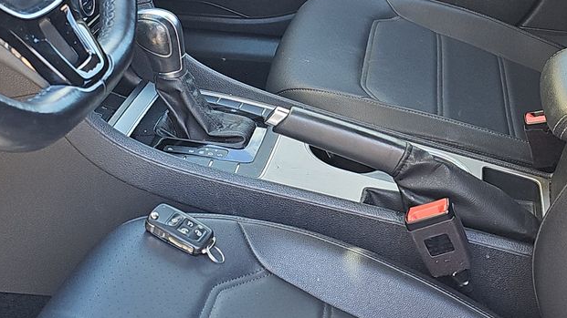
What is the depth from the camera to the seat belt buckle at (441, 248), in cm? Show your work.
Edges: (423, 203), (464, 288)
Physical size across the view: about 9.8 cm
Size in the image = sqrt((464 - 423)^2 + (288 - 203)^2) = 94 px
Focal length: about 970 px
Depth = focal length * physical size / size in the image = 970 * 9.8 / 94 = 101.1 cm
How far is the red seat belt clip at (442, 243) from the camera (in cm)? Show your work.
Edges: (423, 203), (464, 288)
Physical size across the view: about 9.8 cm
Size in the image = sqrt((464 - 423)^2 + (288 - 203)^2) = 94 px
Depth = focal length * physical size / size in the image = 970 * 9.8 / 94 = 101.1 cm
